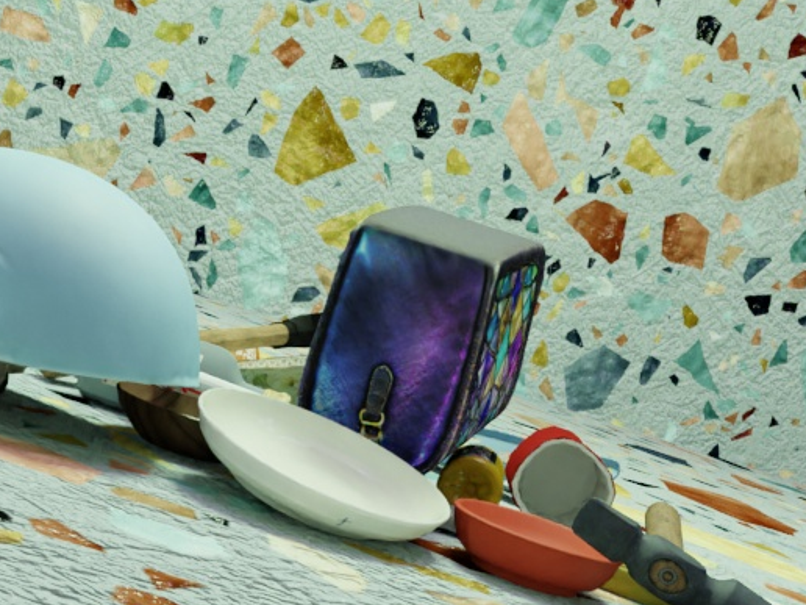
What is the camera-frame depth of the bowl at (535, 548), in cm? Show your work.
Edges: (453, 520), (615, 573)
Real size parallel to the image plane ≈ 11.6 cm
Size in the image = √((615 - 453)² + (573 - 520)²) = 170 px
Focal length ≈ 1430 px
Distance from the camera = focal length · real size / size in the image = 1430 · 11.6 / 170 = 97.6 cm
